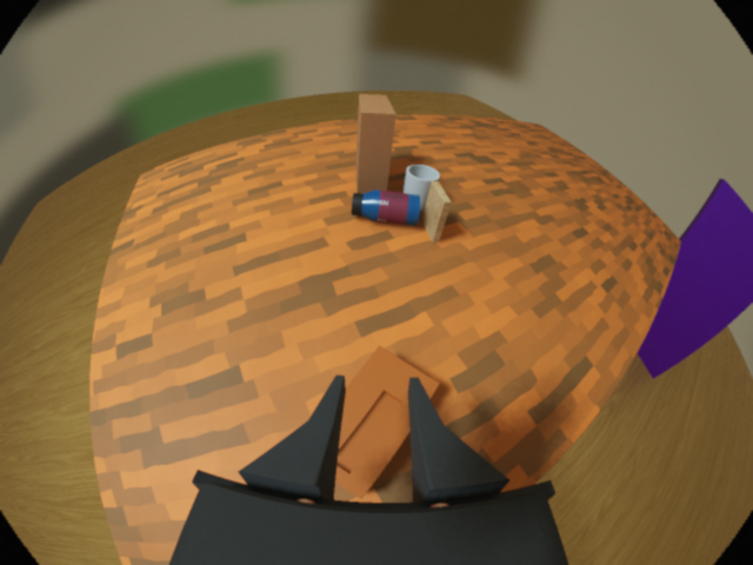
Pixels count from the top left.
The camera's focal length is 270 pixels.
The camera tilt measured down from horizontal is 52°.
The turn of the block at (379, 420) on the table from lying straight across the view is 56°.
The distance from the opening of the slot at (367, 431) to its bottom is 5 mm.
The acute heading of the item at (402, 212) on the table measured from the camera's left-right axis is 4°.
